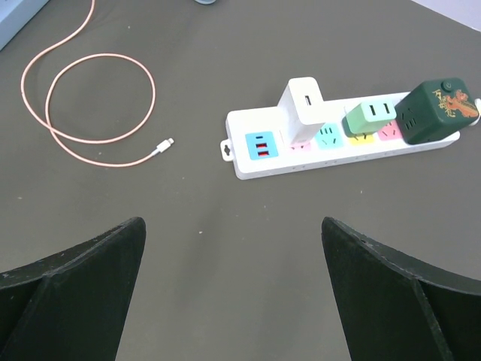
When adding a border on one side to centre the white power strip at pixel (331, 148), which side gets the border, right or left?
right

Someone sees this photo directly on a screen. Which half, right or left, should they look at to find the white power strip?
right

